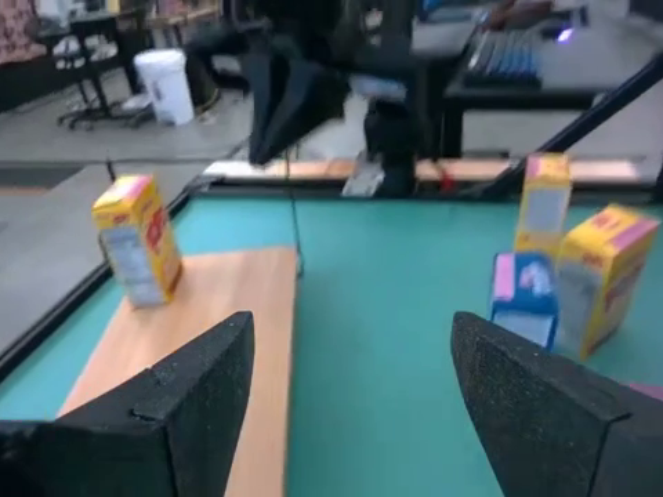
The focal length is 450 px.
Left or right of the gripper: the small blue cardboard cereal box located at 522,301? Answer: right
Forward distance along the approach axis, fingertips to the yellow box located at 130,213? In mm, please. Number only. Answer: 309
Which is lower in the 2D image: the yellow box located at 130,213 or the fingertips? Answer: the fingertips
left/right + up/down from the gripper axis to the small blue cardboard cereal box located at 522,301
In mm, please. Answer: 133 right; 81 down
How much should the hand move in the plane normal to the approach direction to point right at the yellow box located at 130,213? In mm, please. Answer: 183 left; 52 down
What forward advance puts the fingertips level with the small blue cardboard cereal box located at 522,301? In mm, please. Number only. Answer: 181
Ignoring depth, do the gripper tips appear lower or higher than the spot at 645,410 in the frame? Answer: higher
